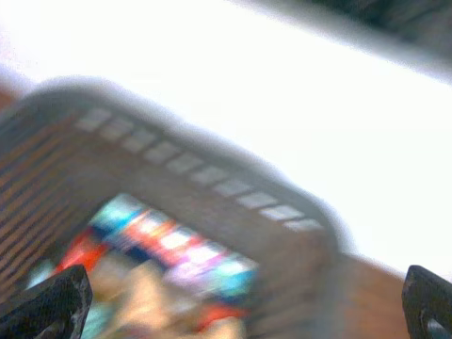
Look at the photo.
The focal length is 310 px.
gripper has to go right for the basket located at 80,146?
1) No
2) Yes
1
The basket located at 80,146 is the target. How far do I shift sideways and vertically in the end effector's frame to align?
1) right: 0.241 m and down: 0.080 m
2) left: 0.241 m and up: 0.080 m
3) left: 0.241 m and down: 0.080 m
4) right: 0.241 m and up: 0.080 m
3
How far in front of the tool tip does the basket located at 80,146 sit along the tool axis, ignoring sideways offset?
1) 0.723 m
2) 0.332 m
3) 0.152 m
2
